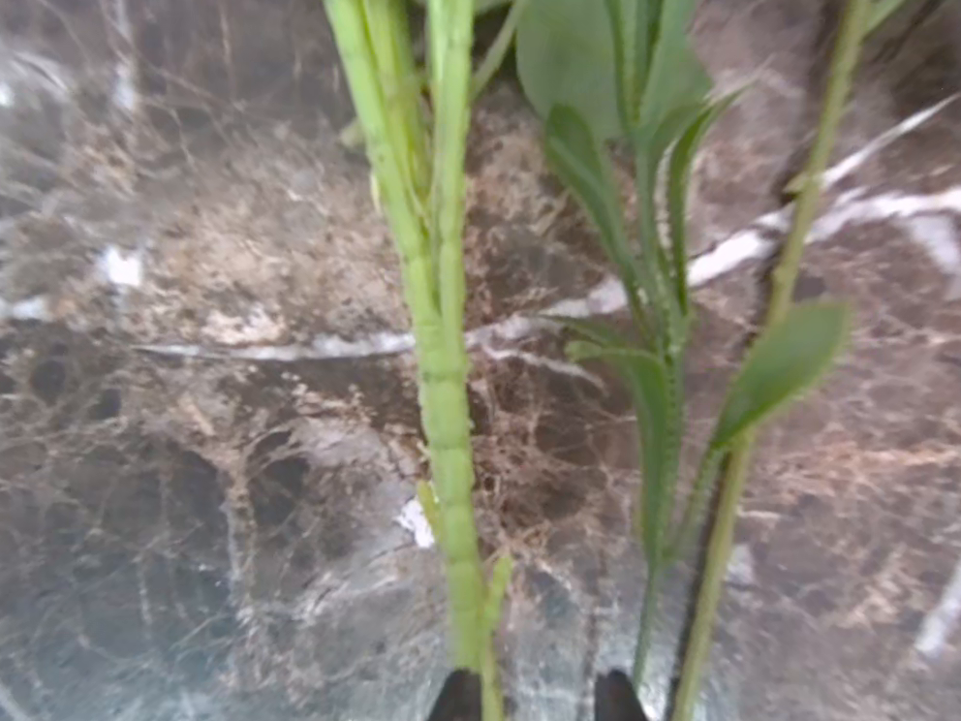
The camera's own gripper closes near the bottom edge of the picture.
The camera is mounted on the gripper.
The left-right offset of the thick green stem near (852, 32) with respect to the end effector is 0.065 meters to the right.
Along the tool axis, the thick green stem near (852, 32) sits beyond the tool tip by 0.084 meters.
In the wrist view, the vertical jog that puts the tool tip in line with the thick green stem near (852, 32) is 0.080 meters up.
